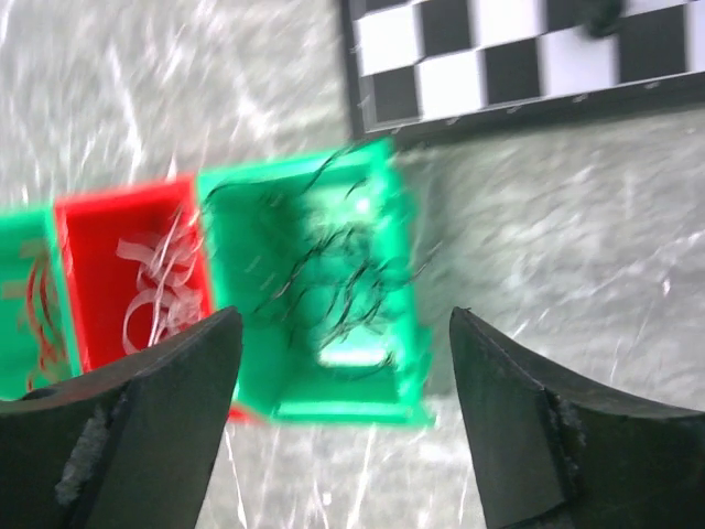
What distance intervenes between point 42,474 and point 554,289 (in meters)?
0.278

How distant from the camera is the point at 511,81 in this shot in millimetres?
254

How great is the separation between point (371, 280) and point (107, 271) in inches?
7.78

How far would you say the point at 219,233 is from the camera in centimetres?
26.2

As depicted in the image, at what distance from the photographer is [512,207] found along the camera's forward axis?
0.922ft

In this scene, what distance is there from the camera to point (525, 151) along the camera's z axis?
27.5cm

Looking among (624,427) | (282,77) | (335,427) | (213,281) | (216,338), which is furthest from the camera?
(335,427)

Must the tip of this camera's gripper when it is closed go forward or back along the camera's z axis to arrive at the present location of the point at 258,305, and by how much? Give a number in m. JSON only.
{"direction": "forward", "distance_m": 0.145}

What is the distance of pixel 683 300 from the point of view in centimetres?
25.8

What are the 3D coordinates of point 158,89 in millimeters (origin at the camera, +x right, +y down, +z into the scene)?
(-168, -142, 355)

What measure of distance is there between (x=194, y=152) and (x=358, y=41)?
6.36 inches

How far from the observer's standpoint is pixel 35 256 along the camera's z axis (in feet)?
1.180

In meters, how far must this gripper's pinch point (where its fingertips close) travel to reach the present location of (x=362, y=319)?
0.172

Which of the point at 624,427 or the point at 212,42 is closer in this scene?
the point at 624,427

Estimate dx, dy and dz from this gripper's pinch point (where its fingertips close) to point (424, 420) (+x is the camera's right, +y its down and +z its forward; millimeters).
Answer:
(44, 78, 114)

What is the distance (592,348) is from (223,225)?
0.807 feet

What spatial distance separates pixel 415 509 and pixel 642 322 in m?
0.211

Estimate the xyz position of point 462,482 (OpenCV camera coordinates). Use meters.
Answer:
(0.074, 0.160, 0.314)

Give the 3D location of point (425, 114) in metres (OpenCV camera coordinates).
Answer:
(0.040, -0.093, 0.271)

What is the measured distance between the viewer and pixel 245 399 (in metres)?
0.272

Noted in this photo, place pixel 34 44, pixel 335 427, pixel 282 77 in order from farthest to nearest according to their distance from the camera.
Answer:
pixel 34 44 > pixel 335 427 > pixel 282 77

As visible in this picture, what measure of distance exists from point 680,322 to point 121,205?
35.8 centimetres

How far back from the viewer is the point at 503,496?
93mm

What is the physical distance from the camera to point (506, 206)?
282 millimetres

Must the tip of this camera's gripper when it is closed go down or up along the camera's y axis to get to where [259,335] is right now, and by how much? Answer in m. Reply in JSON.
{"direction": "down", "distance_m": 0.031}

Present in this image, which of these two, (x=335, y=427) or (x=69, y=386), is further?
(x=335, y=427)
